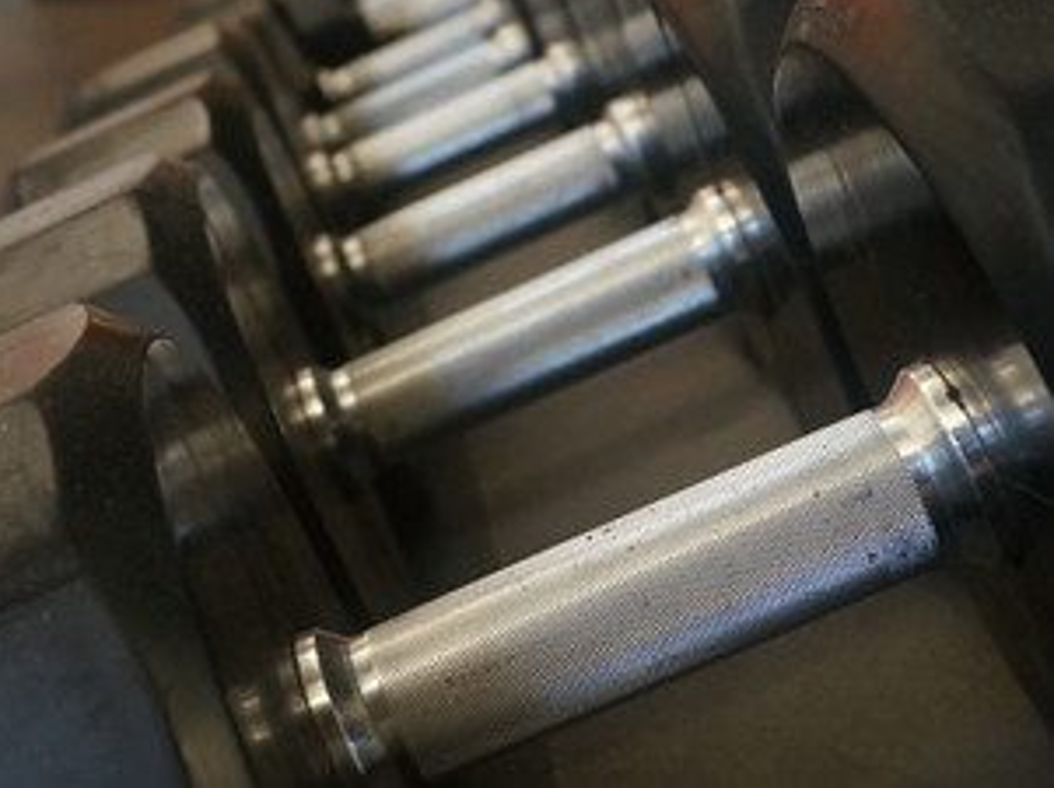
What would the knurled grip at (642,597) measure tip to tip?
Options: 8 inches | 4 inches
4 inches
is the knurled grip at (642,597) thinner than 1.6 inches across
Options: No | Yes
Yes
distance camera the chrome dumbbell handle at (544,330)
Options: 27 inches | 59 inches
27 inches
